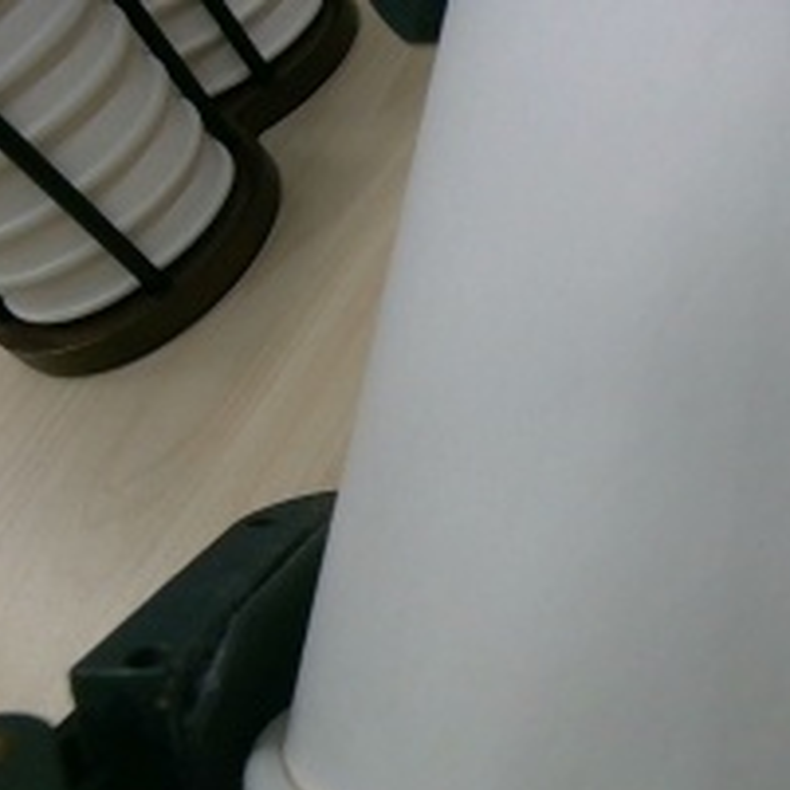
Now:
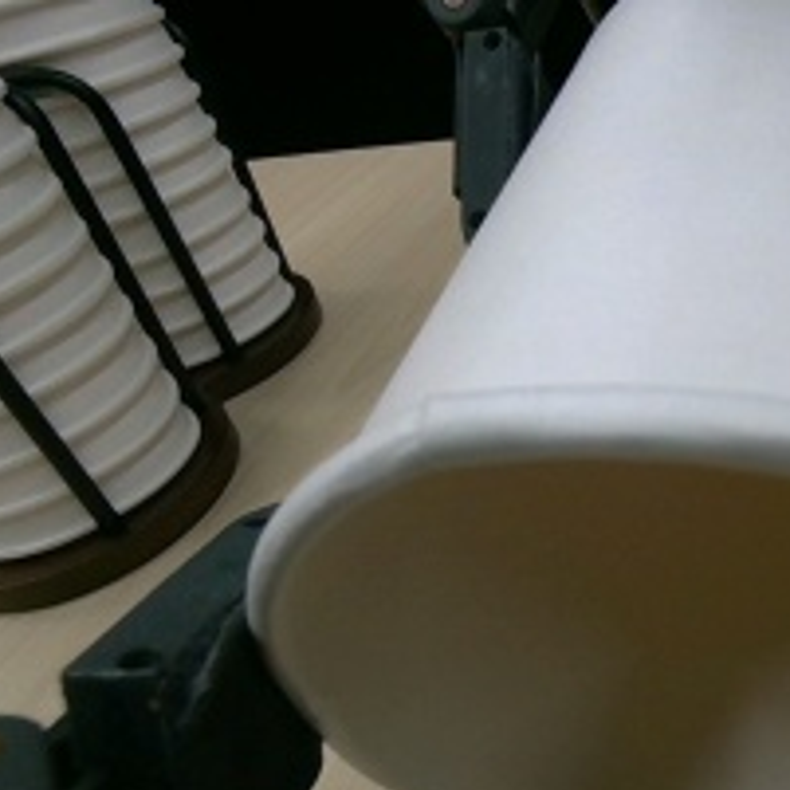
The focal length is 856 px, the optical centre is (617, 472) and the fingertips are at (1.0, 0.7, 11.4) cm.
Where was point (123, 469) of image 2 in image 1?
[154, 219]
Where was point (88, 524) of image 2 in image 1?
[130, 282]
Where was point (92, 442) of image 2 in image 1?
[112, 189]
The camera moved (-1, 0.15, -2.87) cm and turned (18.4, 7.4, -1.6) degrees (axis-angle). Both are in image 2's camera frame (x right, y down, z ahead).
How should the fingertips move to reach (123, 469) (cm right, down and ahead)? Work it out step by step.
In image 1: (154, 219)
Lens distortion: small
Without the rotation = (154, 219) rotated by (-18.4, -7.4, 1.6) degrees = (29, 478)
Parallax in x = 29 - 123 = -94 px
Pixels from centre = 29 - 617 = -588 px
Depth = (focal length * move right - pixels from centre * move ahead) / parallax = (856 * (-1) - (-588) * (-2.87)) / (-94) = (-856 - 1687.56) / (-94) = -2543.56 / (-94) = 27.1 cm
Right of the camera = (x - centre x) * depth / focal length = (123 - 617) * 27.1 / 856 = -15.6 cm
Down from the camera = (y - centre y) * depth / focal length = (469 - 472) * 27.1 / 856 = -0.1 cm
From the fingertips = (right, down, depth) - fingertips = (-15.6, -0.1, 27.1) - (1.0, 0.7, 11.4) = (-16.6, -0.8, 15.7) cm
Is that point where the fingertips would close? no
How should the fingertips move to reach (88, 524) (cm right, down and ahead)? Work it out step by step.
In image 1: (130, 282)
Lens distortion: small
Without the rotation = (130, 282) rotated by (-18.4, -7.4, 1.6) degrees = (-14, 540)
Parallax in x = -14 - 88 = -102 px
Pixels from centre = -14 - 617 = -631 px
Depth = (focal length * move right - pixels from centre * move ahead) / parallax = (856 * (-1) - (-631) * (-2.87)) / (-102) = (-856 - 1810.97) / (-102) = -2666.97 / (-102) = 26.1 cm
Right of the camera = (x - centre x) * depth / focal length = (88 - 617) * 26.1 / 856 = -16.1 cm
Down from the camera = (y - centre y) * depth / focal length = (524 - 472) * 26.1 / 856 = 1.6 cm
From the fingertips = (right, down, depth) - fingertips = (-16.1, 1.6, 26.1) - (1.0, 0.7, 11.4) = (-17.1, 0.9, 14.7) cm
Is that point where the fingertips would close? no
